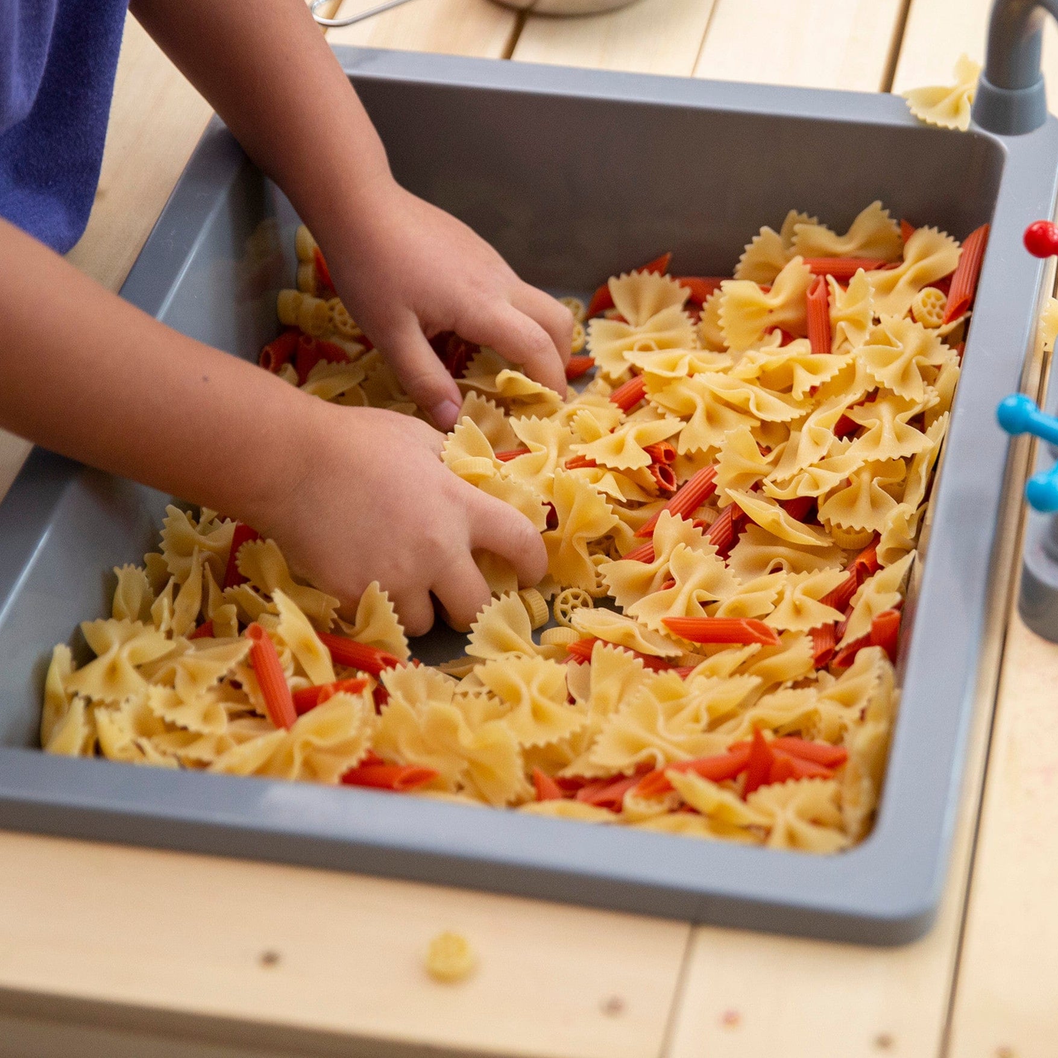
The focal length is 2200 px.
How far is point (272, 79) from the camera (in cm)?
90.7
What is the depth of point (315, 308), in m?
0.964
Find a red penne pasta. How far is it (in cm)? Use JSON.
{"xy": [720, 631], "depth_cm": 79.8}
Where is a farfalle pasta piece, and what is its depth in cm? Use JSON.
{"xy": [577, 532], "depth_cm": 86.0}
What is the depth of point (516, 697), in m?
0.781
